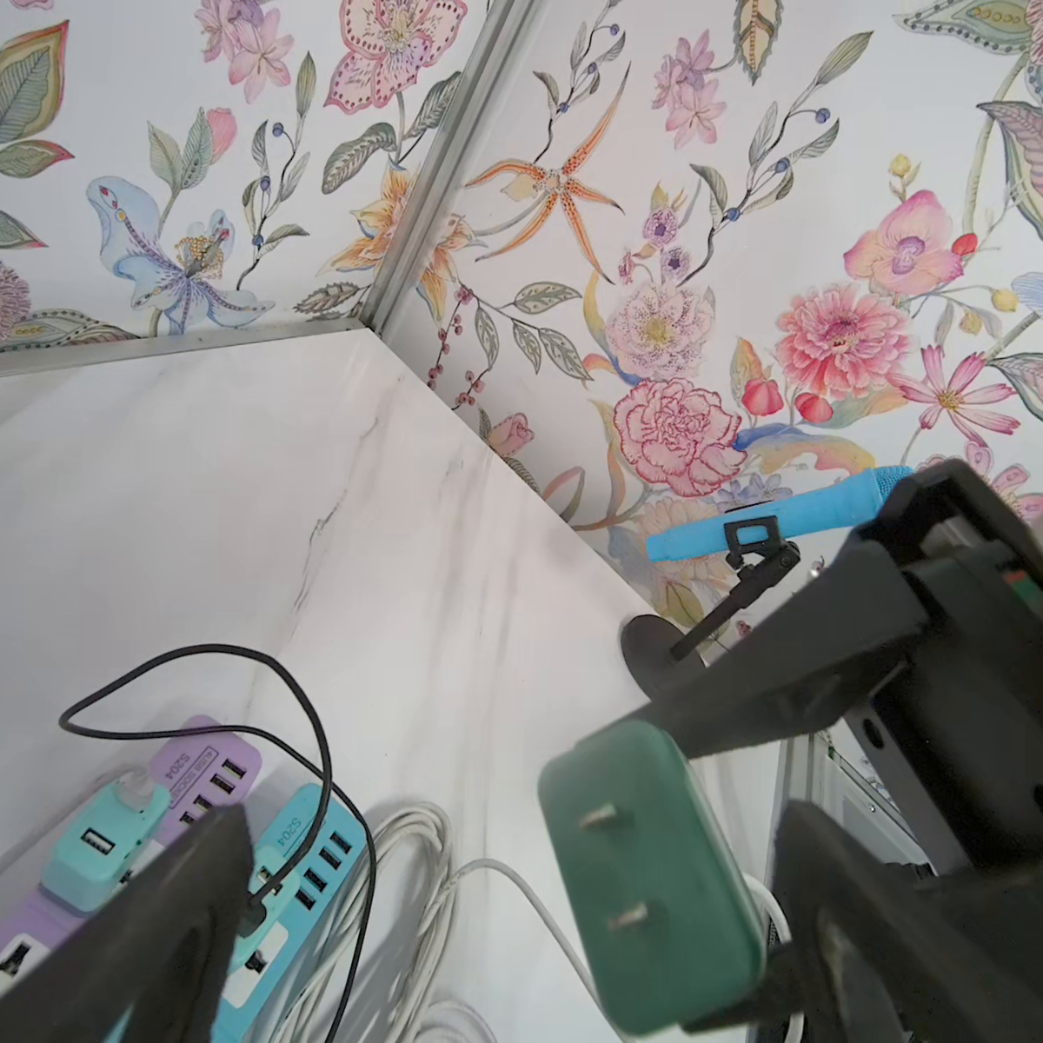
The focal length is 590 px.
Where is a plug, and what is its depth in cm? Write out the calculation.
Location: (646, 875)
Opposite edges: (570, 899), (729, 850)
Apparent span = √((729 - 570)² + (899 - 850)²) = 166 px
Real span ≈ 2.6 cm
Depth = focal length · real span / apparent span = 590 · 2.6 / 166 = 9.2 cm
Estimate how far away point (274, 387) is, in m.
0.593
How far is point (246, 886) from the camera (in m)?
0.097
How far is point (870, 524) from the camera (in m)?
0.135
